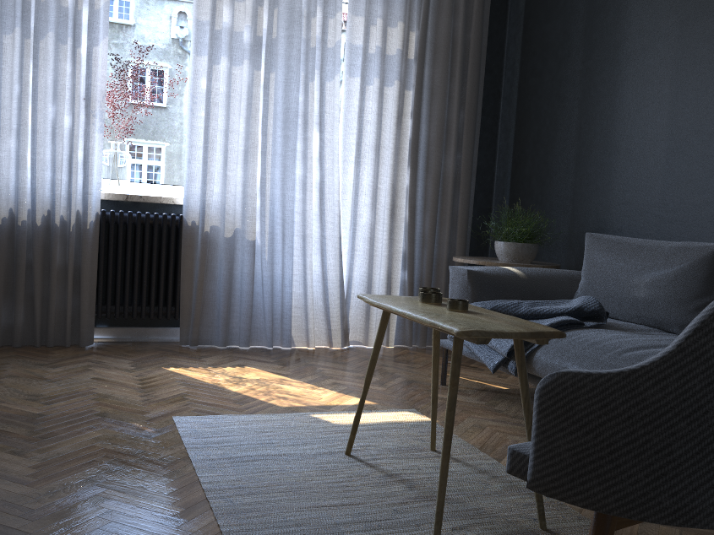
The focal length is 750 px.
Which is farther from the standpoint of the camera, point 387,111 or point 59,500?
point 387,111

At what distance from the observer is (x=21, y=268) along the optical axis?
3883 mm

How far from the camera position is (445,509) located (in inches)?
82.0

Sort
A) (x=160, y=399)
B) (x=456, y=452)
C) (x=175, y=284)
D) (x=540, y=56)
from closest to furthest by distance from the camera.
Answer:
(x=456, y=452) < (x=160, y=399) < (x=175, y=284) < (x=540, y=56)

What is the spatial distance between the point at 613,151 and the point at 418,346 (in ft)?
5.52

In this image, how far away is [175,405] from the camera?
9.82ft

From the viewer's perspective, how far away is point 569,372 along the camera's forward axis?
122 centimetres

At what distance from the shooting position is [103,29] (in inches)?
156

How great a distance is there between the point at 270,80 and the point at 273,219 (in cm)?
79

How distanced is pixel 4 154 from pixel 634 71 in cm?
323

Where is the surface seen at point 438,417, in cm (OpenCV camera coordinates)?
(33, 62, 307)

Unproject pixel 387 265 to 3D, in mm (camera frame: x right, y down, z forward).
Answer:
(189, -13, 4641)

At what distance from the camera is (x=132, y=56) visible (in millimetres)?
4136

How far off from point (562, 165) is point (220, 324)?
2172 millimetres

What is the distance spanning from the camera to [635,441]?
3.81 feet

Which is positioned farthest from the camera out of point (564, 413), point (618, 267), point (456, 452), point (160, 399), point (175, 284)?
point (175, 284)

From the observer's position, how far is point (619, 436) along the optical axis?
117cm

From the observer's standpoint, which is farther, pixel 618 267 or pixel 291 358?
pixel 291 358

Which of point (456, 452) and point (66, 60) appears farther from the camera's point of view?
point (66, 60)

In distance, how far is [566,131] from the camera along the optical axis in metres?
4.33

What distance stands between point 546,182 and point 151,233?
2336 millimetres

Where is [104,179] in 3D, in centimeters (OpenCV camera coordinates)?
(-140, -49, 418)

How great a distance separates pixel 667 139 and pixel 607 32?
31.5 inches
